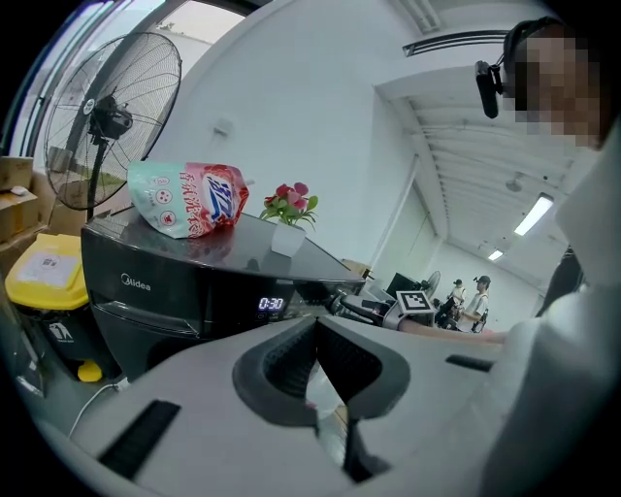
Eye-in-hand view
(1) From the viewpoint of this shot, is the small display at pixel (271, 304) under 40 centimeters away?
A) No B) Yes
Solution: B)
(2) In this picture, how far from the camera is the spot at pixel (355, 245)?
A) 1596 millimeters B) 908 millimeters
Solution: A)
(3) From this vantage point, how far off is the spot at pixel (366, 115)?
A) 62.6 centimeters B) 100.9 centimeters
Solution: B)
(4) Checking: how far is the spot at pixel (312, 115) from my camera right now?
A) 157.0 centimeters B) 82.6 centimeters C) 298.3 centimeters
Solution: B)
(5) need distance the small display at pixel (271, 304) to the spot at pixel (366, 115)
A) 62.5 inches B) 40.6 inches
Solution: A)
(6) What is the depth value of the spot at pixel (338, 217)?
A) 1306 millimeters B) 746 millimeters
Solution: A)
